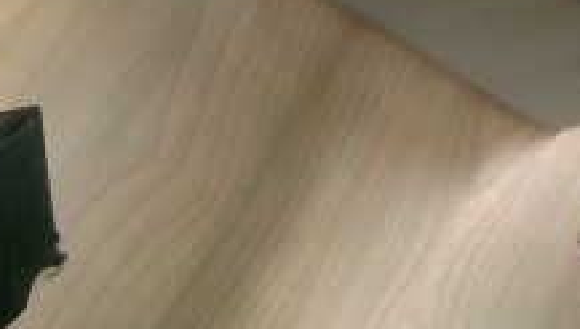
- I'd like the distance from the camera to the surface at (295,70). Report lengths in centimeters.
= 24.1
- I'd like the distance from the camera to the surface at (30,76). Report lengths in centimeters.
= 23.6
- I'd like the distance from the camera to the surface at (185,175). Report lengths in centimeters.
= 23.4
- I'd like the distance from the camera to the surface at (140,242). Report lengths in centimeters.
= 23.0
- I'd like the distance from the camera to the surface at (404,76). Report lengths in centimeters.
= 24.3
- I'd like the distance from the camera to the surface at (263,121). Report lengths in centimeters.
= 23.8
